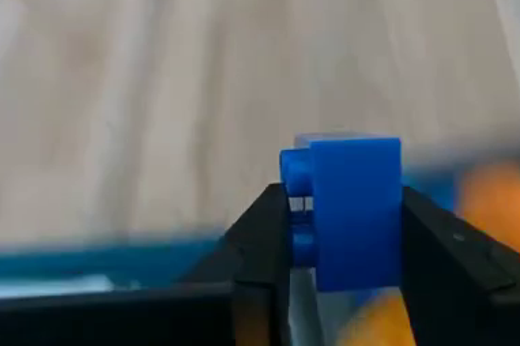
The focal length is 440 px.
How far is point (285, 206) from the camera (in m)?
0.09
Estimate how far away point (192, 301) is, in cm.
3.6
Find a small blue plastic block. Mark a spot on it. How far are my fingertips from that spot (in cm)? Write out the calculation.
Where the fingertips would meet: at (345, 204), depth ≈ 10.9 cm
Small blue plastic block: at (345, 209), depth ≈ 8.8 cm
Ahead = object depth − fingertip depth = 8.8 − 10.9 = -2.1 cm
Right of the fingertips ≈ -0.2 cm
Down from the fingertips ≈ -0.3 cm
Total distance = √(ahead² + right² + down²) = √((-2.1)² + (-0.2)² + (-0.3)²) = 2.1 cm
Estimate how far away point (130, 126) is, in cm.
29.6
